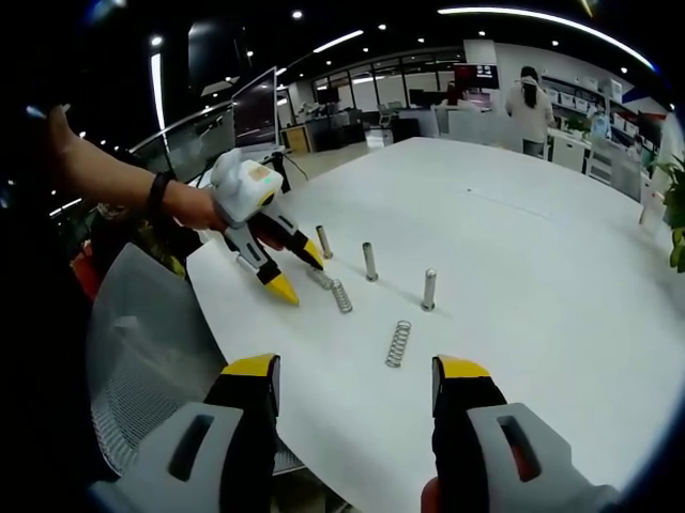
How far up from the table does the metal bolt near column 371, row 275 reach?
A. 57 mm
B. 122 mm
A

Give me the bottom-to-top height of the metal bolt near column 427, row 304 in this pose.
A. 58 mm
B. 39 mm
A

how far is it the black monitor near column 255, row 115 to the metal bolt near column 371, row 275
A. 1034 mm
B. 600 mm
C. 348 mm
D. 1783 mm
B

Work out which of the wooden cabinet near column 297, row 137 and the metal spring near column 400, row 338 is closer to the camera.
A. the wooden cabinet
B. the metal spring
B

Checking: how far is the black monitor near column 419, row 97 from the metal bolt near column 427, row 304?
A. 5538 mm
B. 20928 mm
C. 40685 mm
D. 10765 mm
A

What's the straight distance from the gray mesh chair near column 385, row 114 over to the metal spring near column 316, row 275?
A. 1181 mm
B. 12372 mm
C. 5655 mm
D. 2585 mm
C

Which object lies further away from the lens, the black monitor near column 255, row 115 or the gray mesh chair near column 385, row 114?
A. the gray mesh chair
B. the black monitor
A

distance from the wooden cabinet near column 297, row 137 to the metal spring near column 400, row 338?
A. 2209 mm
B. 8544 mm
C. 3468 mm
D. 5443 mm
D

